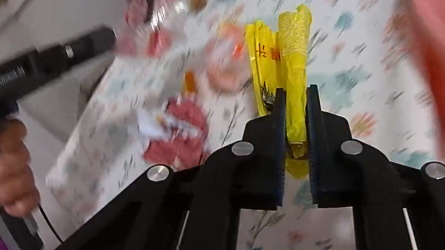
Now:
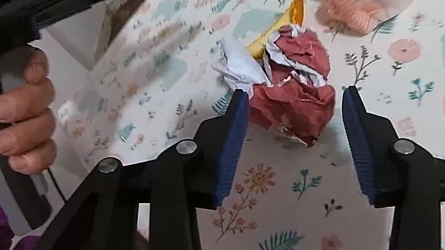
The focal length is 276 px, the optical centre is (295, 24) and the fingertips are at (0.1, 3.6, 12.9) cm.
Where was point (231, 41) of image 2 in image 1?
[143, 112]
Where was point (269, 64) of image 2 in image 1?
[166, 124]
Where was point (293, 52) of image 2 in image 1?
[179, 116]
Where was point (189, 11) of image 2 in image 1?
[130, 89]
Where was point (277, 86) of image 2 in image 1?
[168, 138]
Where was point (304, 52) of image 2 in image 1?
[186, 115]
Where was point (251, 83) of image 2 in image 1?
[152, 141]
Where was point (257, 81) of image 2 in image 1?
[156, 136]
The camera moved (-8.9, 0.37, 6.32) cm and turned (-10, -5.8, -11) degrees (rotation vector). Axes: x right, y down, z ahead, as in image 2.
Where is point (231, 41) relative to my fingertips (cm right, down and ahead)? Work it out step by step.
Match in image 1: (143, 112)
Lens distortion: too large to triangulate
Estimated depth ≈ 18.5 cm
Right of the camera = (x − centre x) × depth ÷ focal length = (231 − 295) × 18.5 ÷ 276 = -4.3 cm
Down from the camera = (y − centre y) × depth ÷ focal length = (41 − 24) × 18.5 ÷ 276 = 1.1 cm
Offset = (right, down, depth) − fingertips = (-4.3, 1.1, 18.5) − (0.1, 3.6, 12.9) = (-4.4, -2.5, 5.6) cm
Between the fingers? no
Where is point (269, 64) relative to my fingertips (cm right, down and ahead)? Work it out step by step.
Match in image 1: (166, 124)
Lens distortion: too large to triangulate
Estimated depth ≈ 17.7 cm
Right of the camera = (x − centre x) × depth ÷ focal length = (269 − 295) × 17.7 ÷ 276 = -1.7 cm
Down from the camera = (y − centre y) × depth ÷ focal length = (64 − 24) × 17.7 ÷ 276 = 2.6 cm
Offset = (right, down, depth) − fingertips = (-1.7, 2.6, 17.7) − (0.1, 3.6, 12.9) = (-1.8, -1.0, 4.8) cm
Between the fingers? no
